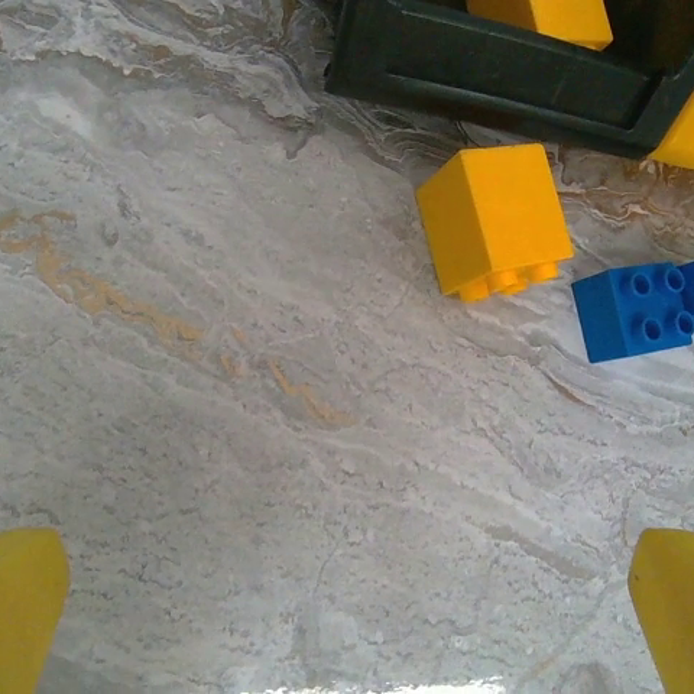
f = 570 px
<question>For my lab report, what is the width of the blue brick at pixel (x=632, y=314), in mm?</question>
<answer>37 millimeters</answer>
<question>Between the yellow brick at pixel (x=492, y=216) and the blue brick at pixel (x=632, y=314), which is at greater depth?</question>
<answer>the blue brick</answer>
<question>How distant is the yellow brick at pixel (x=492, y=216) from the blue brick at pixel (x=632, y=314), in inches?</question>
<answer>2.7 inches</answer>
